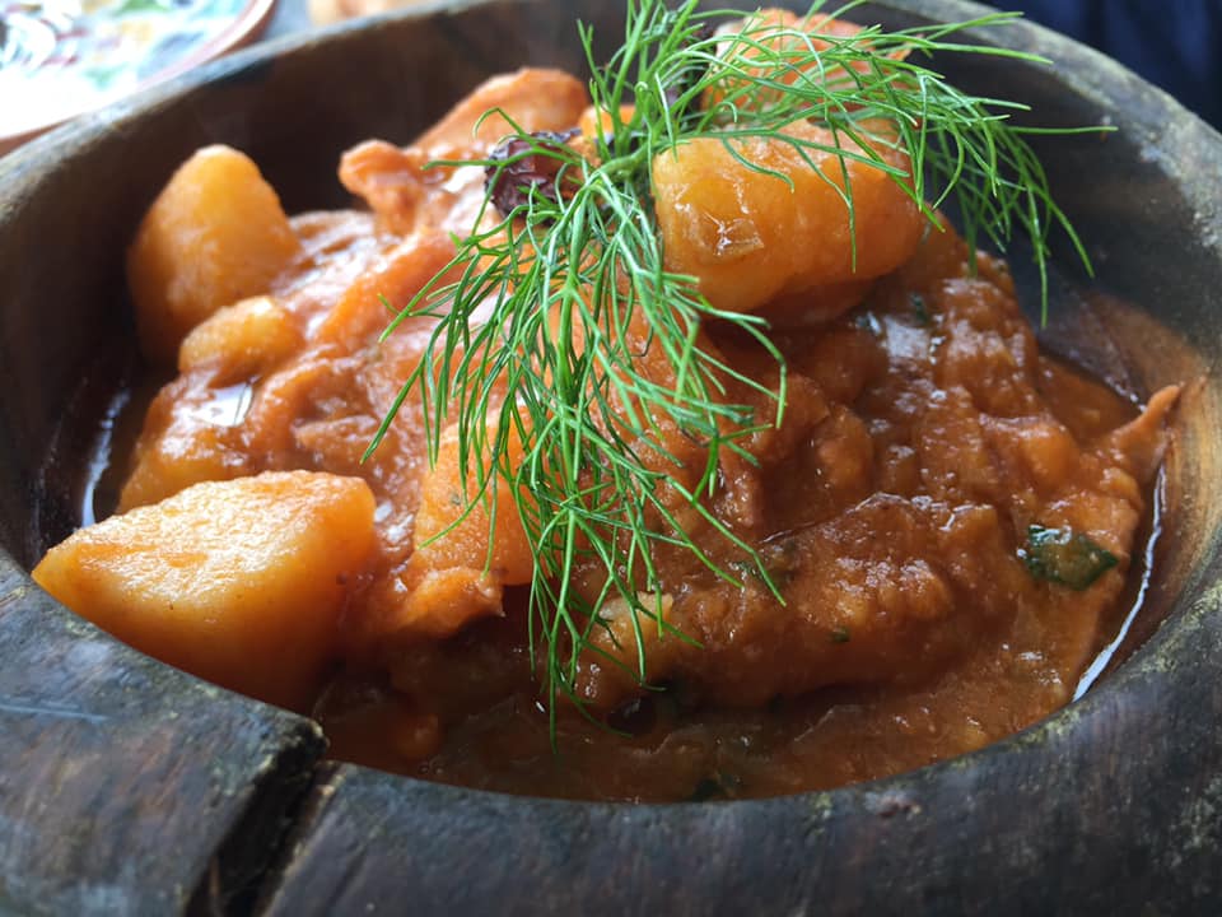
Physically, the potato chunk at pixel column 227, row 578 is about thirty-seven millimetres in length.
